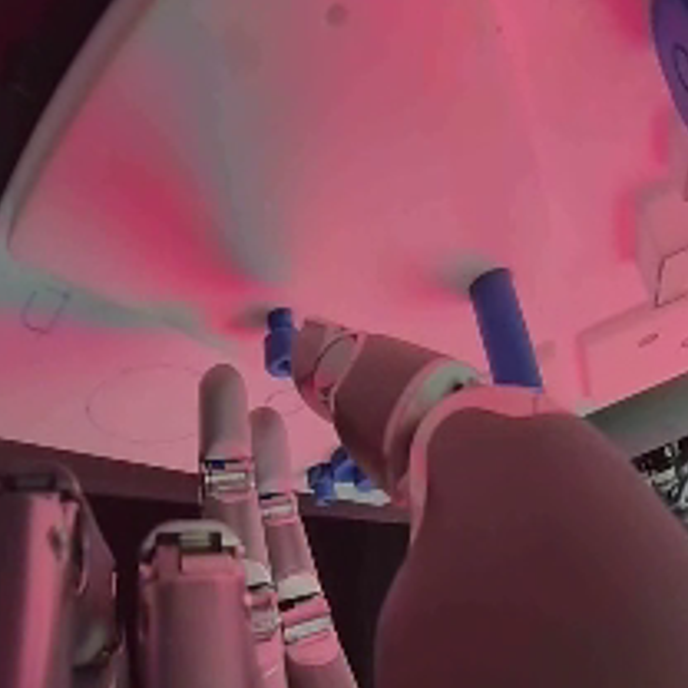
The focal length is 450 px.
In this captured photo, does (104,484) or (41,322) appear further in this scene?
(104,484)

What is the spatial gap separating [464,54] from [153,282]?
0.313 feet

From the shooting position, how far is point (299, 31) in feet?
0.288

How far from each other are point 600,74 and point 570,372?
0.603 ft

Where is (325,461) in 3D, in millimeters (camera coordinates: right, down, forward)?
(-13, 63, 296)

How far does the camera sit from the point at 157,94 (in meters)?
0.088

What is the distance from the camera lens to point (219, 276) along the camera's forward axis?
135 mm

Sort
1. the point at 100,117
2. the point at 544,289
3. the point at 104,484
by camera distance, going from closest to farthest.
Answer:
the point at 100,117 < the point at 544,289 < the point at 104,484

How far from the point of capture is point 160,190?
0.107 metres

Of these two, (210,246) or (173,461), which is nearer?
(210,246)

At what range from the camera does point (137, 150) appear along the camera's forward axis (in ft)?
0.316

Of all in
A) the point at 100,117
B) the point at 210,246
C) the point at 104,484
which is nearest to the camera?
the point at 100,117

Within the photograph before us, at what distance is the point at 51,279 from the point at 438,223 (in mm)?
122

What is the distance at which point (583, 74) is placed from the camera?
0.350ft

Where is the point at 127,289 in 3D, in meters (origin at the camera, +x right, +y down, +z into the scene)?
(-0.063, -0.016, 0.126)

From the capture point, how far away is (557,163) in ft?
0.433

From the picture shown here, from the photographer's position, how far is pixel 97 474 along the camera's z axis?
25.4 cm

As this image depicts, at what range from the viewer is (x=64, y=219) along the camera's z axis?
10.2cm

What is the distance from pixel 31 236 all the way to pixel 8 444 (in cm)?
13.2

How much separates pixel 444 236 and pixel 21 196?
123 millimetres

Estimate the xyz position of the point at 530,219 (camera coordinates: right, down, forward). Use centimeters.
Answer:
(6.4, -3.7, 14.9)

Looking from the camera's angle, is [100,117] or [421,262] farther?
[421,262]

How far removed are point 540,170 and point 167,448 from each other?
0.205 metres
